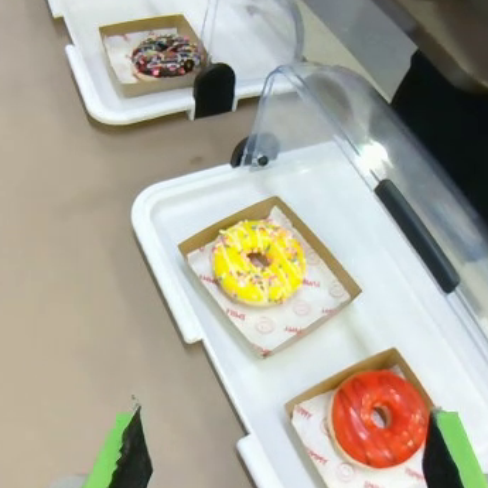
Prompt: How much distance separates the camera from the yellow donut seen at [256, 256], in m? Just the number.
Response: 0.509

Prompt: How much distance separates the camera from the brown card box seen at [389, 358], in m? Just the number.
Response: 0.481

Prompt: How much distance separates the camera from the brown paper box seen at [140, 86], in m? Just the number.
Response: 0.598

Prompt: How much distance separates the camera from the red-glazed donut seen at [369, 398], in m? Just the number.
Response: 0.451

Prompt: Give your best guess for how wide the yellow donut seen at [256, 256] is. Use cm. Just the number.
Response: 9.4

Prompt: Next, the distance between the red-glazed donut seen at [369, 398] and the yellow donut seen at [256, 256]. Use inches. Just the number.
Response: 7.0

